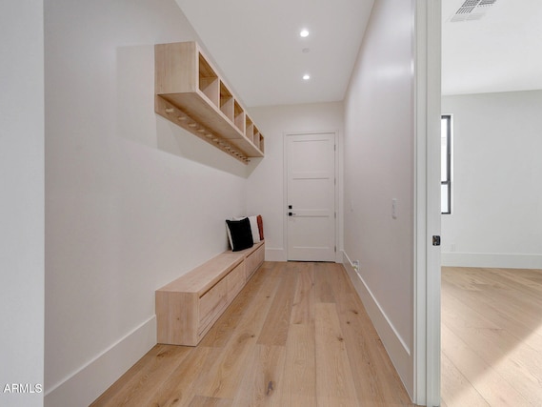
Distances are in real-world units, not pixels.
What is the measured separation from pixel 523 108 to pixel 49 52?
18.2ft

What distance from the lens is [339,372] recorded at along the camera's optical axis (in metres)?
1.40

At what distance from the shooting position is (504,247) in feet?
11.8

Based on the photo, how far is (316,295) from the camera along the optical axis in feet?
8.60

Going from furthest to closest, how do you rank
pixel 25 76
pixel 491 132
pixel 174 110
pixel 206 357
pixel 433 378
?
1. pixel 491 132
2. pixel 174 110
3. pixel 206 357
4. pixel 433 378
5. pixel 25 76

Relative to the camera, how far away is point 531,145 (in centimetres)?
350

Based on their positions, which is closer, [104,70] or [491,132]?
[104,70]

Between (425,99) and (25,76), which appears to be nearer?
(25,76)

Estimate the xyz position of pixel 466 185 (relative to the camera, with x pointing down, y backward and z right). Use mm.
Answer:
(-292, -3665, 3163)

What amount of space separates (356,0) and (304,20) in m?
0.49

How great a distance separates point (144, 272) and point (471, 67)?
4.34 m

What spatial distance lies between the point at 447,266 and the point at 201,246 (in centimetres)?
391

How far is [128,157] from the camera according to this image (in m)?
1.50

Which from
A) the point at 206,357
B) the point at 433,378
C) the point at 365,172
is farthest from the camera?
the point at 365,172

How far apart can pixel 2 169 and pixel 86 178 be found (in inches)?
32.9

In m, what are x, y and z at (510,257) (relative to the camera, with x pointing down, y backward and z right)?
(0.86, -3.58, 3.80)

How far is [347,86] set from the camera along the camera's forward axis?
3510mm

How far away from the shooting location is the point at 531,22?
2138 mm

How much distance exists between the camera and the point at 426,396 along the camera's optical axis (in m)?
1.16

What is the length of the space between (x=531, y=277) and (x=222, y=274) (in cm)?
424

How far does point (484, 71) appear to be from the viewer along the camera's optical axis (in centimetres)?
301

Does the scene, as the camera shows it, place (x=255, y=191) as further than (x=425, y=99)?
Yes

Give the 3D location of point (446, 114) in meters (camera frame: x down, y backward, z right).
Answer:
(-1.44, -3.69, 2.85)
